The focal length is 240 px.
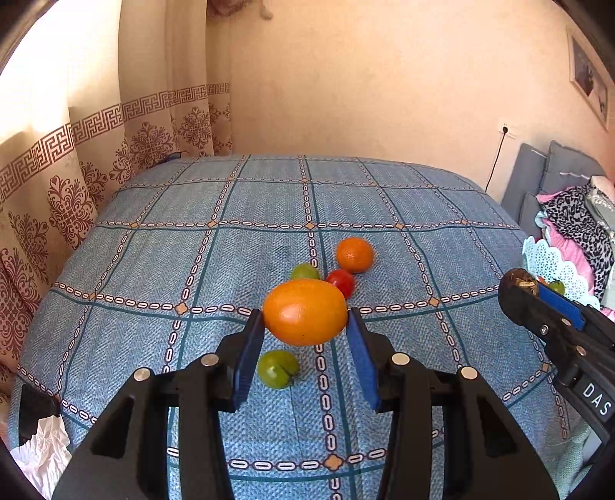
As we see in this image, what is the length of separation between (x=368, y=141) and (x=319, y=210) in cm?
91.3

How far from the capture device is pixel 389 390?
6.6cm

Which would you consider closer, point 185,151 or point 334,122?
point 185,151

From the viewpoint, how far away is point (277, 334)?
11.2cm

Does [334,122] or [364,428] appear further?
[334,122]

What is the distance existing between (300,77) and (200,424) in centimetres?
115.3

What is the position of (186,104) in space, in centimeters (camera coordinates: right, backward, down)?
(-37.0, -56.3, -46.9)

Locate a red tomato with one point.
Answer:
(341, 282)

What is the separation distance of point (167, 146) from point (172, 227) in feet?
1.273

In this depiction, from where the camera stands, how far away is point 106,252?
0.235m

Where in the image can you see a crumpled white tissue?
[42,454]

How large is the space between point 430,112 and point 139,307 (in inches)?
51.64

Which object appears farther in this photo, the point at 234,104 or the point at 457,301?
the point at 234,104

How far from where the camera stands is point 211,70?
0.732 meters

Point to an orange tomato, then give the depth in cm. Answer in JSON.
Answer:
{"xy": [306, 312], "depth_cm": 10.8}

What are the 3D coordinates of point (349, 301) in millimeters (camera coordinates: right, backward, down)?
(43, -220, 45)

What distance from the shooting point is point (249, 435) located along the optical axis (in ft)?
0.411

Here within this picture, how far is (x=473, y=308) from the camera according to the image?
0.690 ft

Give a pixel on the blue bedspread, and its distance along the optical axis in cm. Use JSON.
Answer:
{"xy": [154, 269], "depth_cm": 22.7}

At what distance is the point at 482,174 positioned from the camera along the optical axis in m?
1.084

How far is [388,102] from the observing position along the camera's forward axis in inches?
35.48
